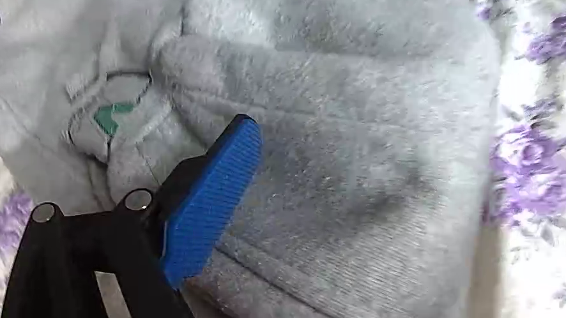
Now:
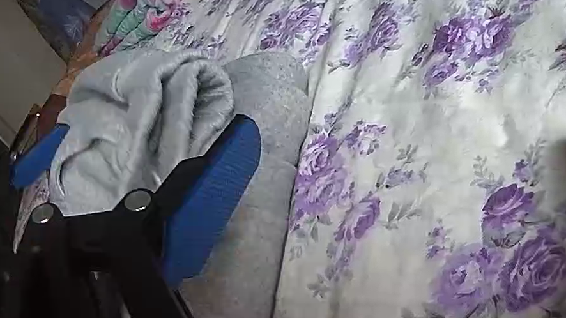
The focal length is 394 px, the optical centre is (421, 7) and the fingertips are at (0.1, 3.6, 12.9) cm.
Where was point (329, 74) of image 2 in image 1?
[515, 60]
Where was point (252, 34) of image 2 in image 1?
out of view
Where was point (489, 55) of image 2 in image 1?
out of view
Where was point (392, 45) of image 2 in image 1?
out of view
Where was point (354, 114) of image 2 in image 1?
out of view
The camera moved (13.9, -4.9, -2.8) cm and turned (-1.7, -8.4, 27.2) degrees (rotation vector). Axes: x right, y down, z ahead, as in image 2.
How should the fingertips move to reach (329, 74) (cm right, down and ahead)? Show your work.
In image 1: (515, 60)
Lens distortion: small
Without the rotation = (515, 60) rotated by (1.7, 8.4, -27.2) degrees = (588, -14)
Disparity in x = 588 - 329 = 259 px
Pixels from centre = 588 - 421 = 167 px
Depth = (focal length · move right - pixels from centre · move ahead) / disparity = (394 · 13.9 - 167 · (-2.8)) / 259 = (5476.6 - (-467.6)) / 259 = 5944.2 / 259 = 23.0 cm
Right of the camera ≈ -5.5 cm
Down from the camera ≈ 4.1 cm
From the fingertips = (right, down, depth) - fingertips = (-5.5, 4.1, 23.0) - (0.1, 3.6, 12.9) = (-5.6, 0.5, 10.1) cm
Would closing now pinch that exact spot? no
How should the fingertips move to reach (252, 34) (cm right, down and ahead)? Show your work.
In image 1: out of view, so can't triangulate
Depth ≈ 32.8 cm
Right of the camera ≈ -15.0 cm
Down from the camera ≈ 2.5 cm
From the fingertips = (right, down, depth) - fingertips = (-15.0, 2.5, 32.8) - (0.1, 3.6, 12.9) = (-15.1, -1.1, 19.9) cm
Would closing now pinch that exact spot? no
